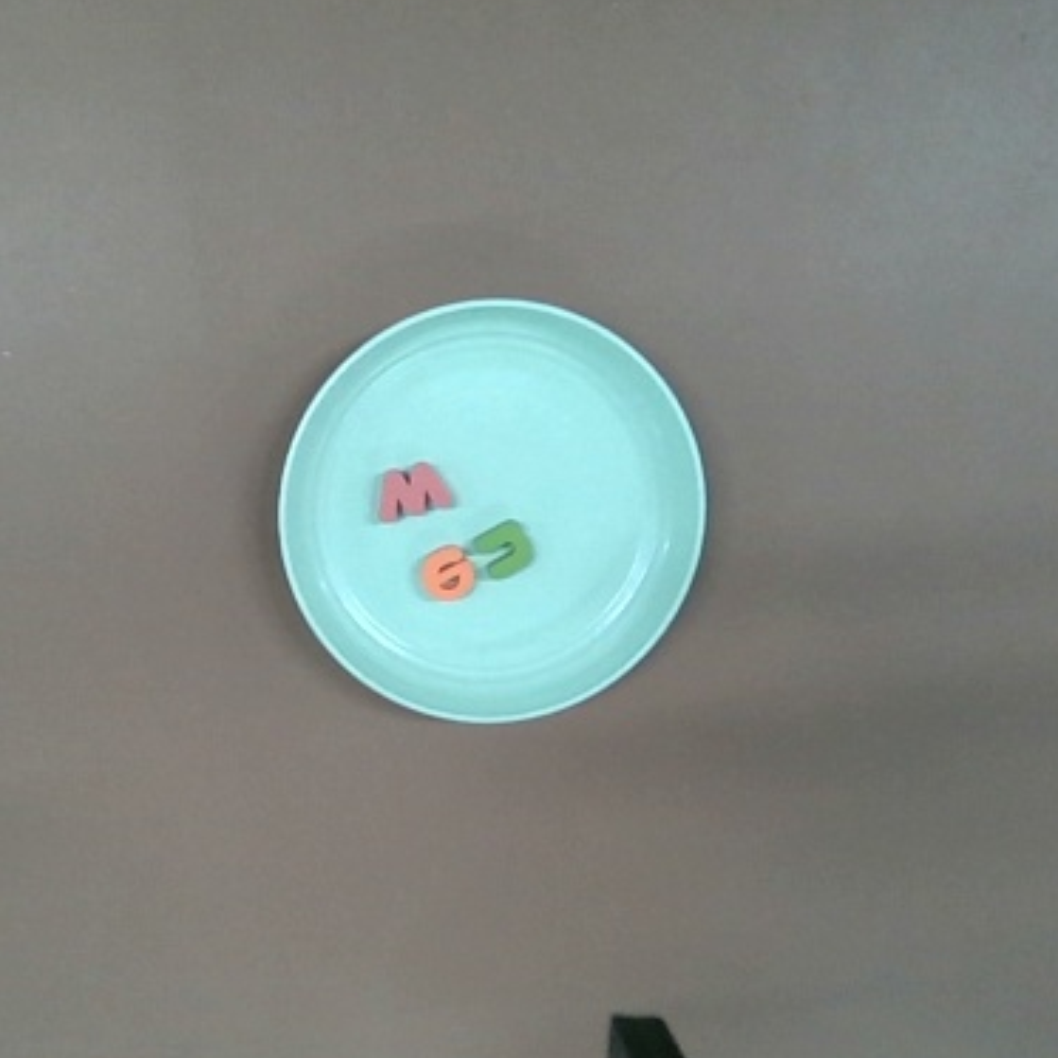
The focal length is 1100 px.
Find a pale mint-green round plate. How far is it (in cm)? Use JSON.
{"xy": [546, 429], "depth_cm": 52.0}
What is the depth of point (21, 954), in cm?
59.8
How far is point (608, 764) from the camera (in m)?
0.564
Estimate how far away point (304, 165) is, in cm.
49.6
